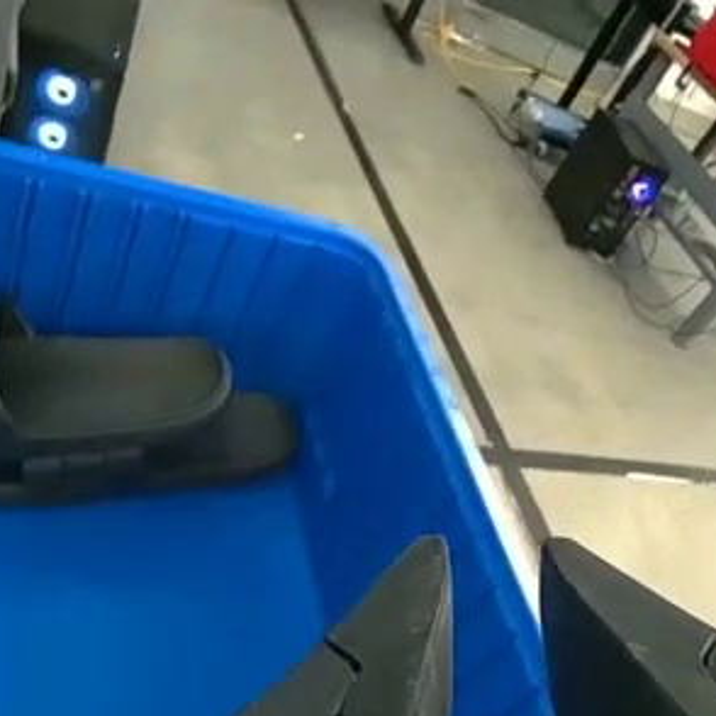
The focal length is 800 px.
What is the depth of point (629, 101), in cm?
360.1
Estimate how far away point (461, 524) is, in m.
0.49
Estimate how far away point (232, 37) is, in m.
3.52
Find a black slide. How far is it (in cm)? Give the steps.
Pixel: (20, 417)
Opposite edges: (20, 503), (53, 336)
Span in pixels = √((53 - 20)² + (503 - 336)²) = 170 px
Real span ≈ 11.6 cm
Depth = focal length · real span / span in pixels = 800 · 11.6 / 170 = 54.6 cm
